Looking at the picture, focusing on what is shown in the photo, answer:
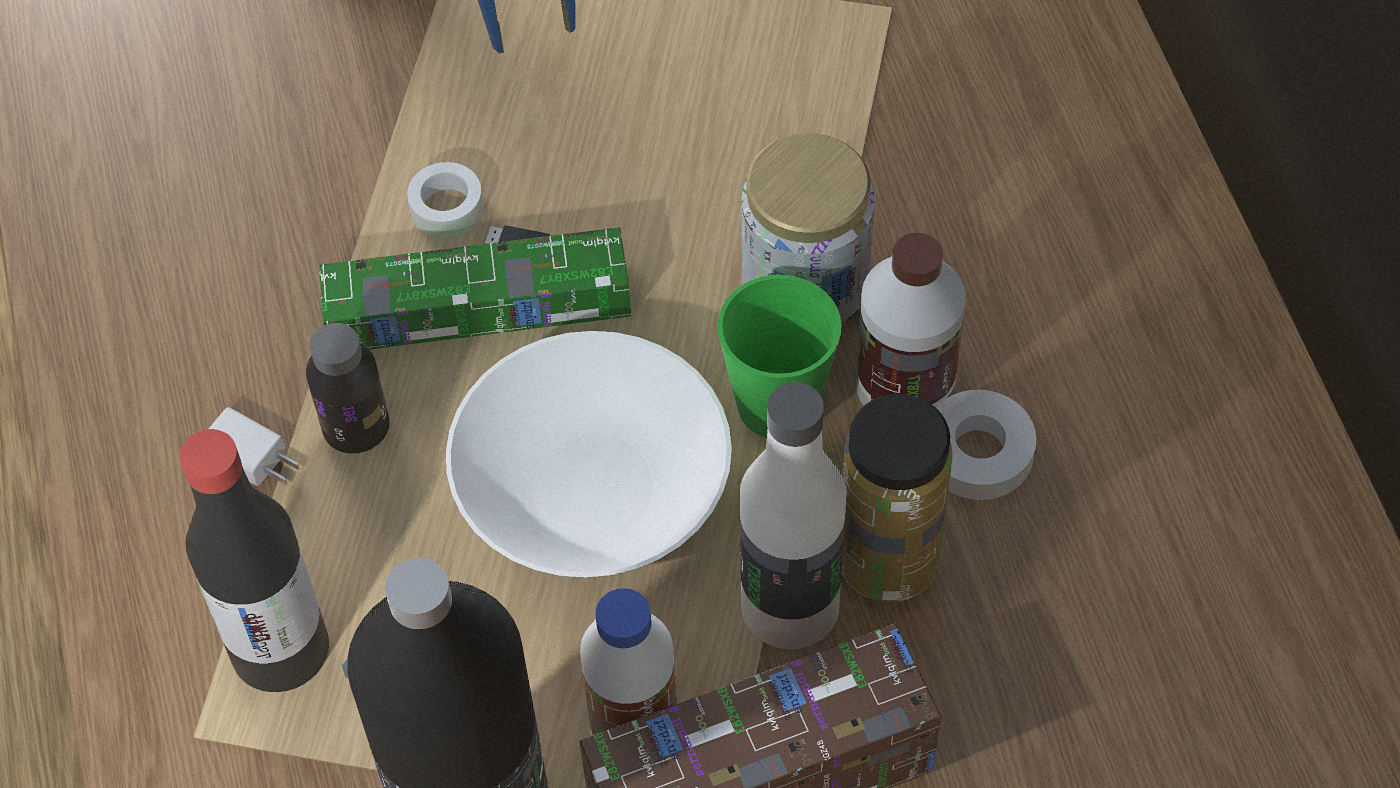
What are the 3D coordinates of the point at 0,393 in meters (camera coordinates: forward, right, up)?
(2.316, -0.655, 0.000)

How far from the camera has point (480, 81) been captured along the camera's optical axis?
5.673 feet

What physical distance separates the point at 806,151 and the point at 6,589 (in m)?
1.006

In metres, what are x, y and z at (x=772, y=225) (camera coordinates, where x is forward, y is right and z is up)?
(1.522, 0.045, 0.104)

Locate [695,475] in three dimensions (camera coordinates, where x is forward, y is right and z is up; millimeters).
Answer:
(1536, -3, -51)

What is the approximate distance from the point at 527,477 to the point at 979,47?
464mm

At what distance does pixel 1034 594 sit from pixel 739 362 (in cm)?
23.0

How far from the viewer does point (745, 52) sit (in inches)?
68.44

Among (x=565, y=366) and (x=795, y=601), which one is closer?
(x=795, y=601)

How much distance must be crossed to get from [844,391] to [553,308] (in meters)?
0.196

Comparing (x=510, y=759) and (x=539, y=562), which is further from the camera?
(x=539, y=562)

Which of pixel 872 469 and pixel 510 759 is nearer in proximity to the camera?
pixel 510 759

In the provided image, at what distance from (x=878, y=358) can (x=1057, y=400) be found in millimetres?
136

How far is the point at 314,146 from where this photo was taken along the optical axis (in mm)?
1704

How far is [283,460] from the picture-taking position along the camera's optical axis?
5.112 ft

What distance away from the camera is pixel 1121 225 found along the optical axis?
165.5 cm

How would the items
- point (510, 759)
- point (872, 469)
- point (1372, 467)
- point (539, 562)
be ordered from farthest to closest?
point (1372, 467)
point (539, 562)
point (872, 469)
point (510, 759)

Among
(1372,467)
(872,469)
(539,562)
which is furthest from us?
(1372,467)

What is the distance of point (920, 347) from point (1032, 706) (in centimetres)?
22.5

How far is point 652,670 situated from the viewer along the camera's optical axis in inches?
53.68

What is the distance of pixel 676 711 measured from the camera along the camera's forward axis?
4.555 ft

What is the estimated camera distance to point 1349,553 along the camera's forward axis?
1.521 metres

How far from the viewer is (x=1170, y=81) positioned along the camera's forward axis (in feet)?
5.641
